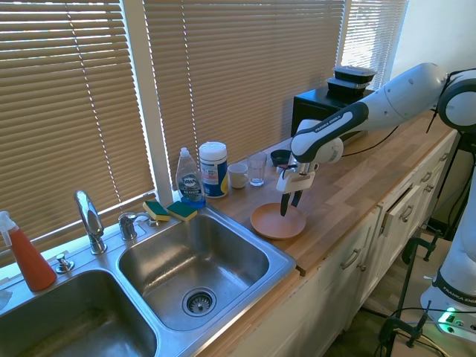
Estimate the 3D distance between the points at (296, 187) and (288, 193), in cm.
4.0
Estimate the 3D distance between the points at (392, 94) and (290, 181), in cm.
40.1
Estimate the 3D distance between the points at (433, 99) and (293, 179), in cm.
46.0
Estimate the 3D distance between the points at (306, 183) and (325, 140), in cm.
29.9
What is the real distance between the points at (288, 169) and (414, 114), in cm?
39.4
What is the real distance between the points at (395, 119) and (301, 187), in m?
0.411
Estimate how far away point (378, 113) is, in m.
0.748
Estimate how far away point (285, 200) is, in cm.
104.2
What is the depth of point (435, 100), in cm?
69.2
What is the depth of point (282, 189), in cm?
99.1
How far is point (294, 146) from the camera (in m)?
0.894
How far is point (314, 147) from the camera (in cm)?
85.1
